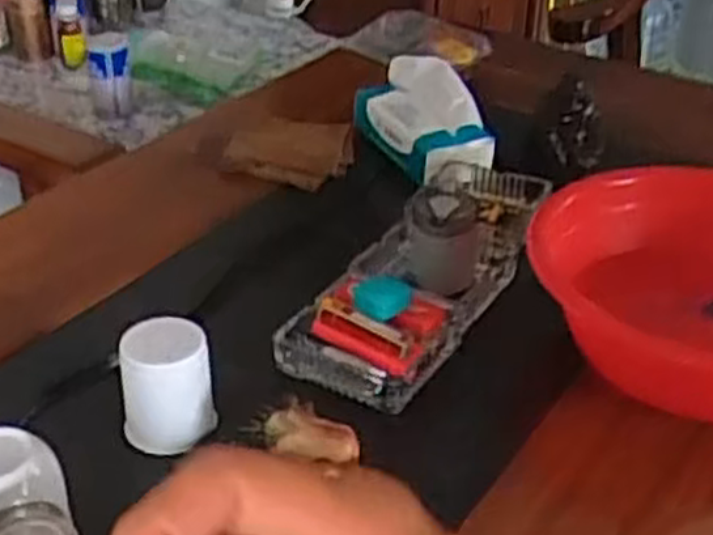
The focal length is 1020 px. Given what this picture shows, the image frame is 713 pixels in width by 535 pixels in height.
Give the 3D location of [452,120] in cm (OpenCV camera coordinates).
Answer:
(10.7, -16.4, 113.0)

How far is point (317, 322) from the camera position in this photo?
2.682ft

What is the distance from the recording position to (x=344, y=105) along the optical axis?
124.4cm

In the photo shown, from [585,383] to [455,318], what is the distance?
0.423ft

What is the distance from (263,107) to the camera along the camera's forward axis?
1174 millimetres

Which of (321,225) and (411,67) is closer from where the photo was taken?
(321,225)

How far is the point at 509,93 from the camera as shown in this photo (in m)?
1.25

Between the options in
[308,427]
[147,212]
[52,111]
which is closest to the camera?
[308,427]

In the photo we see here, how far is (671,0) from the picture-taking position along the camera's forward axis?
8.910 feet

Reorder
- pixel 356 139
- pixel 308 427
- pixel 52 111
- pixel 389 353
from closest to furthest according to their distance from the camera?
pixel 308 427, pixel 389 353, pixel 356 139, pixel 52 111

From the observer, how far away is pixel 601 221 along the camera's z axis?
888 mm

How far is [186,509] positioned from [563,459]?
546 mm

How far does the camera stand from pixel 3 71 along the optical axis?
5.663 feet

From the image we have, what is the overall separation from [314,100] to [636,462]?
0.65m

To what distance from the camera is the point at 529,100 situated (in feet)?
4.05

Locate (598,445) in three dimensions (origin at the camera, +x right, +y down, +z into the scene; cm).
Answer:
(17.7, 13.0, 73.9)

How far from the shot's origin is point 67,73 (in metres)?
1.69

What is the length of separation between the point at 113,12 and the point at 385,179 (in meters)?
0.95

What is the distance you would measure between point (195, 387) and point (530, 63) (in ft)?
2.67

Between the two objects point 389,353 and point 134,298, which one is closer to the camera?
point 389,353

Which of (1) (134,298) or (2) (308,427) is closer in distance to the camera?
(2) (308,427)

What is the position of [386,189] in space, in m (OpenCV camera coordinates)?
(0.033, -0.084, 1.089)

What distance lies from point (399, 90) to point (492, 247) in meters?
0.28
